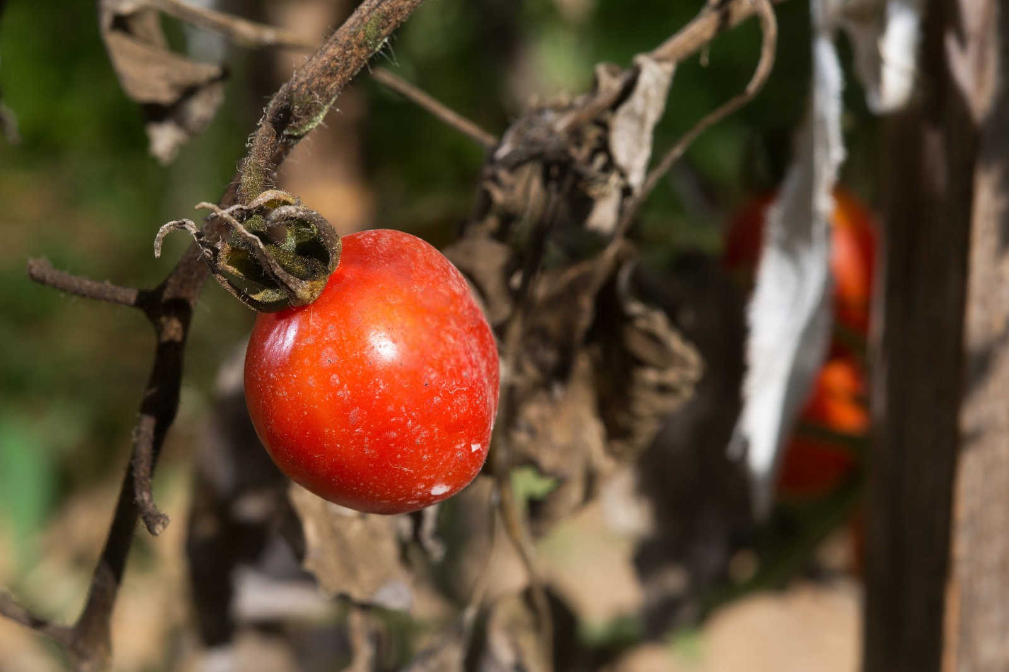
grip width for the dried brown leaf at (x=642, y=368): 0.017 m.
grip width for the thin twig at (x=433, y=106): 0.002 m.
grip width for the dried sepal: 0.014 m.
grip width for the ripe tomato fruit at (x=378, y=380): 0.033 m.
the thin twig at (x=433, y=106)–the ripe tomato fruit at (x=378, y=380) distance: 0.072 m.
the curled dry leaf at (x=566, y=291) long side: 0.069 m.
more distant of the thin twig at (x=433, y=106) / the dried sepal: The thin twig.
